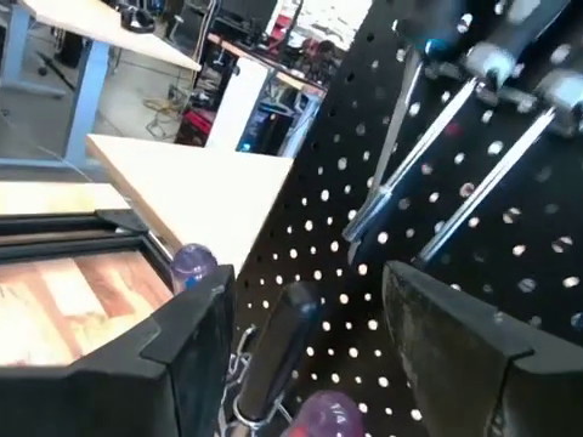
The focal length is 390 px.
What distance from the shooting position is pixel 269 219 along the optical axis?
1.020ft

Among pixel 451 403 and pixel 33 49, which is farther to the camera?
pixel 33 49

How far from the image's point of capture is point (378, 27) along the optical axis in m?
0.249

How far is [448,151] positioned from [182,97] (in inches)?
152.19

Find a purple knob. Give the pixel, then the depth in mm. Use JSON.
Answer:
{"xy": [194, 260], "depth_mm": 226}

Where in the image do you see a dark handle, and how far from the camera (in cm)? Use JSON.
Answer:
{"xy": [288, 328], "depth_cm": 22.8}

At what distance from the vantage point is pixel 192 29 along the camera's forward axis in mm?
3707

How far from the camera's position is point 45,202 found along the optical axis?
0.562 m

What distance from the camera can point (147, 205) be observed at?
68.7cm

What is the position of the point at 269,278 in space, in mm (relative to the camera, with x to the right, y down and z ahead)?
(-18, 47, 312)

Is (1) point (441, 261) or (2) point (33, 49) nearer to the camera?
(1) point (441, 261)

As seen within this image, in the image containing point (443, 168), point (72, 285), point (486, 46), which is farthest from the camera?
point (72, 285)

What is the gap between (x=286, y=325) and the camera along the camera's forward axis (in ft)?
0.748

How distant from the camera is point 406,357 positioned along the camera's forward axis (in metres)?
0.094

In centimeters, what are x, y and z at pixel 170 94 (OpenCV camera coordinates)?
(-124.2, -127.6, 394.4)

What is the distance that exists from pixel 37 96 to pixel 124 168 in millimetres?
2508

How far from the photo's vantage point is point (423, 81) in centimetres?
22.6

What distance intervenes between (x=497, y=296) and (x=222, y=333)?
0.579 feet
